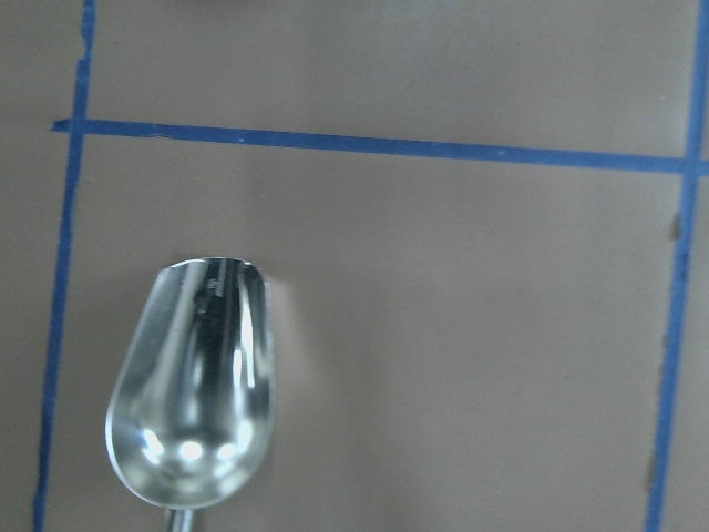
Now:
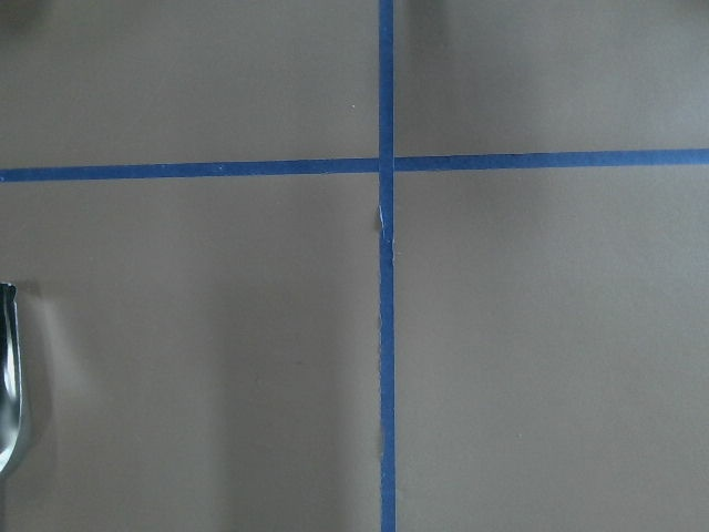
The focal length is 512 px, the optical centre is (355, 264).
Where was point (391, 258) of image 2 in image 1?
[686, 272]
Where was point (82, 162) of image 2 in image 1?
[338, 130]
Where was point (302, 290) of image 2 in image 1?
[581, 298]
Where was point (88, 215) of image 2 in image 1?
[339, 191]
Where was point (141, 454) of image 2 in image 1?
[377, 462]
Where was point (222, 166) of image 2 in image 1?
[502, 151]
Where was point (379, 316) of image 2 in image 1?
[666, 334]
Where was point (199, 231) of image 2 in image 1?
[469, 220]
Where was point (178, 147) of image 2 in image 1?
[453, 125]
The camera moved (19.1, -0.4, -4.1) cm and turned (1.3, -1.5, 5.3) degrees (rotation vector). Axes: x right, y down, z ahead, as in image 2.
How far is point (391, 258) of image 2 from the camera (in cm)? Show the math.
Match in image 1: (686, 272)
Lens distortion: small
Without the rotation = (686, 272) rotated by (-1.3, 1.5, -5.3) degrees = (705, 252)
Disparity in x = 705 - 391 = 314 px
Pixels from centre = 705 - 355 = 350 px
Depth = (focal length * move right - pixels from centre * move ahead) / disparity = (512 * 19.1 - 350 * (-4.1)) / 314 = (9779.2 - (-1435)) / 314 = 11214.2 / 314 = 35.7 cm
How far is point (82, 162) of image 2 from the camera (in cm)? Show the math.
Match in image 1: (338, 130)
Lens distortion: small
Without the rotation = (338, 130) rotated by (-1.3, 1.5, -5.3) degrees = (340, 144)
Disparity in x = 340 - 82 = 258 px
Pixels from centre = 340 - 355 = -15 px
Depth = (focal length * move right - pixels from centre * move ahead) / disparity = (512 * 19.1 - (-15) * (-4.1)) / 258 = (9779.2 - 61.5) / 258 = 9717.7 / 258 = 37.7 cm
